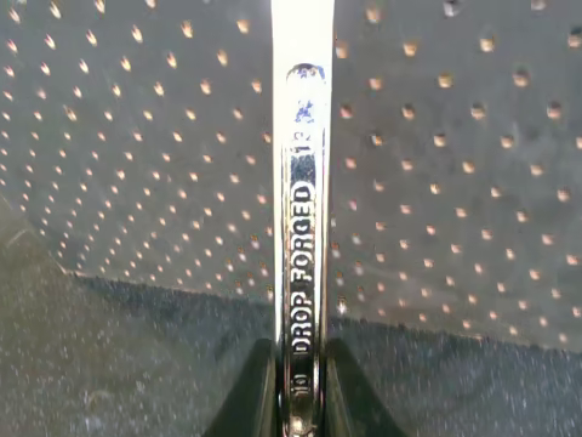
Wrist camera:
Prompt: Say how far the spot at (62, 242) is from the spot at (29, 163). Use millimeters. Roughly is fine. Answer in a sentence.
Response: It's about 83 millimetres.

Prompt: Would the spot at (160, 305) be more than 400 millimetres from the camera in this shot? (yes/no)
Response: No.

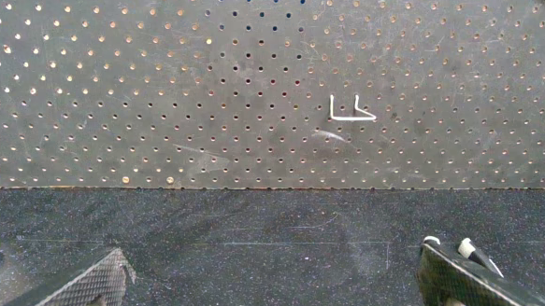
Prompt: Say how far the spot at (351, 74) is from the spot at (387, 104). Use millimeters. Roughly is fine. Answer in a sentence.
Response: It's about 56 millimetres.

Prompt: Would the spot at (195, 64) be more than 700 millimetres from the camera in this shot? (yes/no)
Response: No.

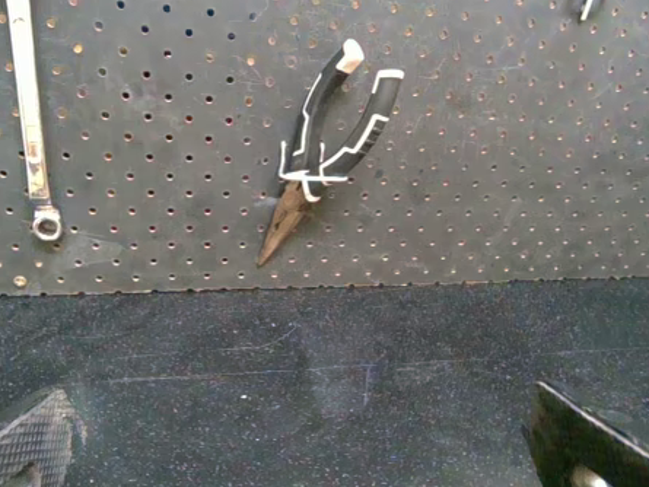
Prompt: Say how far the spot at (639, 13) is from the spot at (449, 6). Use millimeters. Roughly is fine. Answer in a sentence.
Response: It's about 149 millimetres.

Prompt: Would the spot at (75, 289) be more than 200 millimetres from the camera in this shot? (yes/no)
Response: Yes.

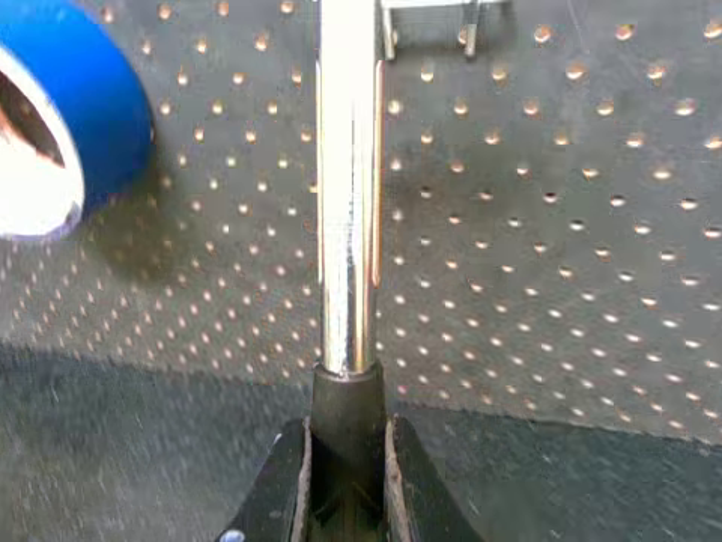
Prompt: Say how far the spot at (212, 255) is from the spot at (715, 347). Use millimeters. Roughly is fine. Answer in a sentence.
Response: It's about 262 millimetres.

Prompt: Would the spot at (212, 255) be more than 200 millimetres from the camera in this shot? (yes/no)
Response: Yes.

